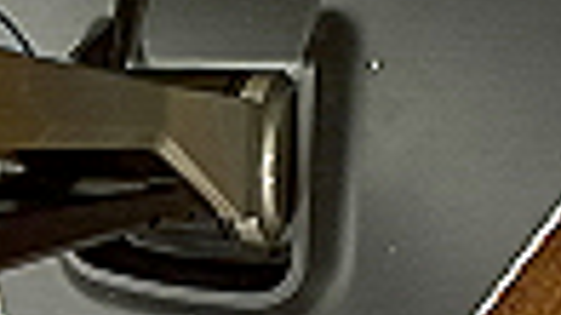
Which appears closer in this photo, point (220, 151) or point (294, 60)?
point (220, 151)

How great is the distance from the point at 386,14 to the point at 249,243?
7.84 inches

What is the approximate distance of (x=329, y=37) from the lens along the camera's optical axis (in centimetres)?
39.5

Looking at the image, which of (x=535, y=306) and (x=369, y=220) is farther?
(x=535, y=306)

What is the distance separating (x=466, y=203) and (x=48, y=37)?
38.7cm

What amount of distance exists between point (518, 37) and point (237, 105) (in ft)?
0.69

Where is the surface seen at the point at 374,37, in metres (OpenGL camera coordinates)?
(0.072, 0.092, -0.389)

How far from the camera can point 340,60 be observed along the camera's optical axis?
0.39 metres

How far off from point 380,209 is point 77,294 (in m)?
0.27

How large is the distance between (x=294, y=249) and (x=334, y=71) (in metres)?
0.14

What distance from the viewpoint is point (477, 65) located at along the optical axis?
0.37m

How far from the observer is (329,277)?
1.293 feet

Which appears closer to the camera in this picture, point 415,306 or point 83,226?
point 83,226

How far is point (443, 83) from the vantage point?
378 mm

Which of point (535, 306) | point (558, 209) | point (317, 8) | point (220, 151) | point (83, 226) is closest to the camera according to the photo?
point (83, 226)

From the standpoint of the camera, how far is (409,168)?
38.3cm

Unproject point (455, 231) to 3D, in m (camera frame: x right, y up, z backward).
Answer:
(0.125, -0.053, -0.377)

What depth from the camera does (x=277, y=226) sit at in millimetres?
368

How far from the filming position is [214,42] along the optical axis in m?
0.45

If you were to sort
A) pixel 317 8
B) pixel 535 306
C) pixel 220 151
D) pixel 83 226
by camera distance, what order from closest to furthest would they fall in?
pixel 83 226
pixel 220 151
pixel 317 8
pixel 535 306

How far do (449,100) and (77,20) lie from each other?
1.080 feet

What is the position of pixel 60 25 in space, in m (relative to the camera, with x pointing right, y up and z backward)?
(-0.202, 0.121, -0.466)

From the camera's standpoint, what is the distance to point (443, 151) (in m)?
0.38
